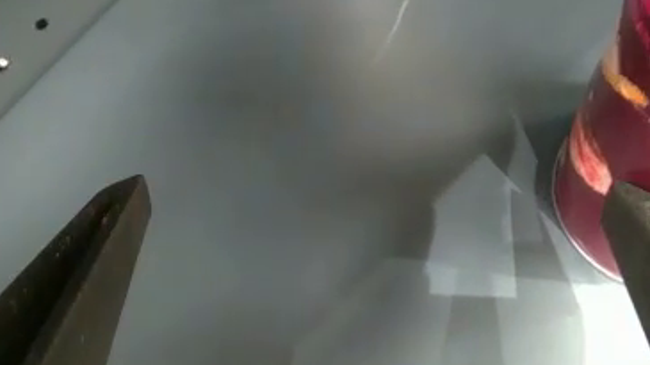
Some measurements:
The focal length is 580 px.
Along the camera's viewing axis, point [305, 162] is 7.8 inches out.
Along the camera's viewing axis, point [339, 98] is 8.1 inches out.
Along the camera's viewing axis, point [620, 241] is 4.7 inches out.
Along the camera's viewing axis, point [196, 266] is 7.7 inches out.
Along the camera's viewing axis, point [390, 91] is 7.9 inches out.
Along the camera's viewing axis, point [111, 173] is 8.5 inches out.
